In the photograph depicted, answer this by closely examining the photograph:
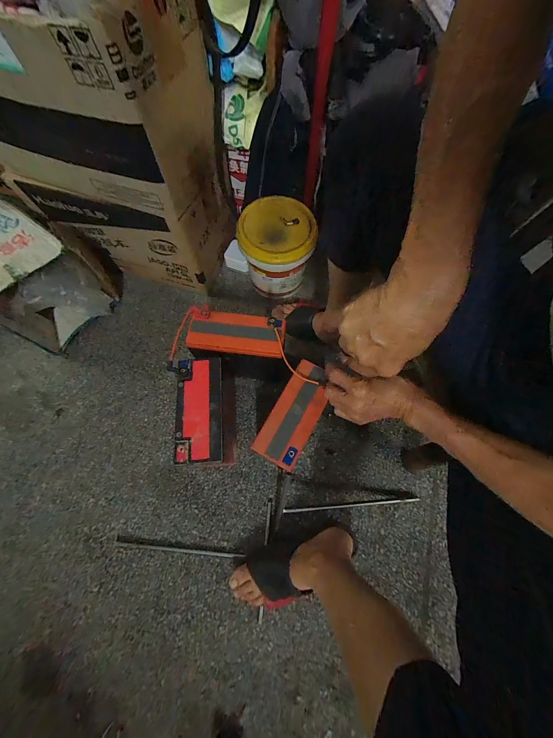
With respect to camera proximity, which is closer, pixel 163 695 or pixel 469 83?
pixel 469 83

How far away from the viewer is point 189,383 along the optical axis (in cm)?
47.6

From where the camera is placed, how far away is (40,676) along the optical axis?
506 millimetres

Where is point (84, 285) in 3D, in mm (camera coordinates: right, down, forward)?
(-439, -192, 620)

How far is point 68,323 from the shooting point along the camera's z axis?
0.695 meters

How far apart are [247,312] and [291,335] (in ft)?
0.461

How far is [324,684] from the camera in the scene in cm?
47.5

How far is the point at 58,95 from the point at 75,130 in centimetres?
4.3

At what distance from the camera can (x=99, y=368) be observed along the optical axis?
2.194 feet

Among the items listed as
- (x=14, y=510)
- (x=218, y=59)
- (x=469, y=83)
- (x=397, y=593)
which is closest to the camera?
(x=469, y=83)

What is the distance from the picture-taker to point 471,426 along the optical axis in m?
0.306

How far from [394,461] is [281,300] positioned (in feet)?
1.551

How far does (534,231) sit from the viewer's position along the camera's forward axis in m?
0.624

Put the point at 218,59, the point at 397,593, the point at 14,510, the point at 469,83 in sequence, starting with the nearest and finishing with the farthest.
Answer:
1. the point at 469,83
2. the point at 218,59
3. the point at 397,593
4. the point at 14,510

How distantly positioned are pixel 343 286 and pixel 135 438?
21.43 inches

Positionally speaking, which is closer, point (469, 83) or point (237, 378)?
point (469, 83)

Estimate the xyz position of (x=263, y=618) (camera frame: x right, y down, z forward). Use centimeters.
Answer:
(-2.4, 46.0, 50.0)

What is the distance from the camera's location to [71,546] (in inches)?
21.36

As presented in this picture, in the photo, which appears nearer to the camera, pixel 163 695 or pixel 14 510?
pixel 163 695

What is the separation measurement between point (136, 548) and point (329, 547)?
1.263 feet

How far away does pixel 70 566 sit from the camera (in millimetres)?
529

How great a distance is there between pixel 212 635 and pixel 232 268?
0.804 metres

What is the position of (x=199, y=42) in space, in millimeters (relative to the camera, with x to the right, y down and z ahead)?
(-118, -502, 416)
